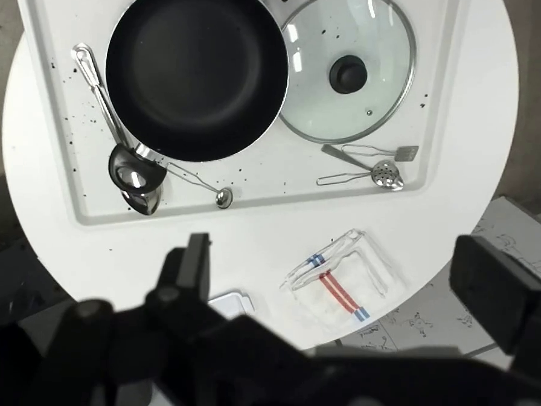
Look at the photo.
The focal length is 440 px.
[request] Between the spot at pixel (163, 349) and the spot at pixel (47, 67), which is at greater depth?
a. the spot at pixel (163, 349)
b. the spot at pixel (47, 67)
[reply] b
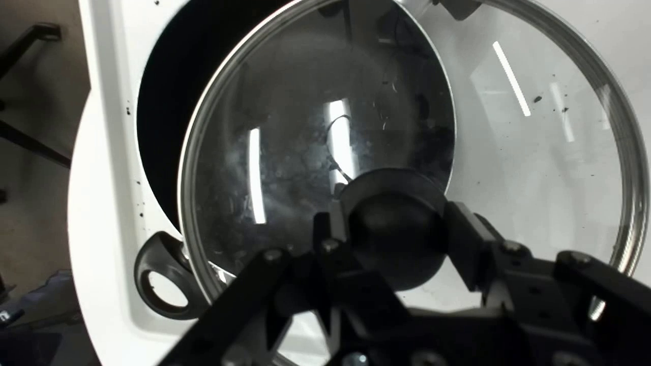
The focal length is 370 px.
[request] Between the spot at pixel (344, 209) and the spot at pixel (609, 72), which is at greater depth?
a. the spot at pixel (609, 72)
b. the spot at pixel (344, 209)
[reply] a
